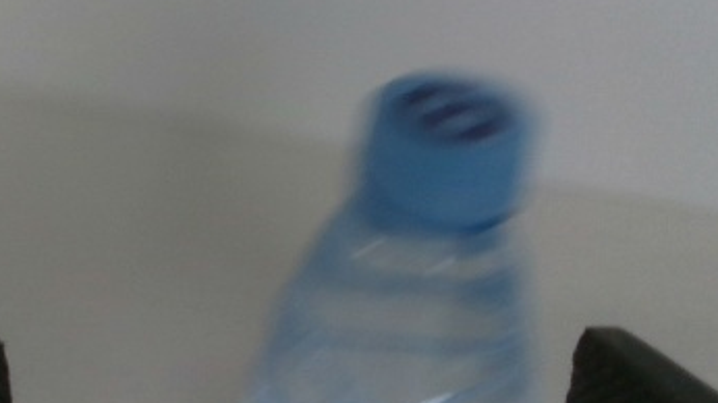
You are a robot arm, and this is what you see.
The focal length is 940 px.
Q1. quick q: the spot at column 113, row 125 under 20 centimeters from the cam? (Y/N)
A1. N

